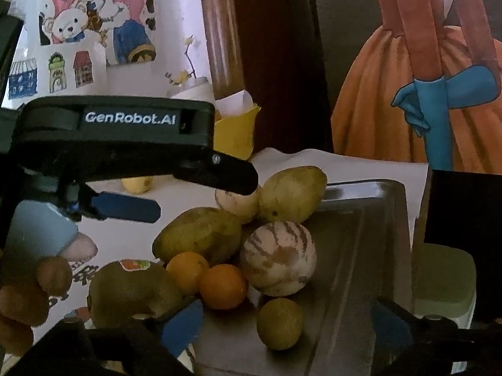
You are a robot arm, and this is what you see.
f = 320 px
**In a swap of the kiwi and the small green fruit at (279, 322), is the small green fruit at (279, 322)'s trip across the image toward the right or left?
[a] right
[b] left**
b

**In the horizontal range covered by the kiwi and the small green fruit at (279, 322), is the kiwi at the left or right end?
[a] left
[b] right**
a

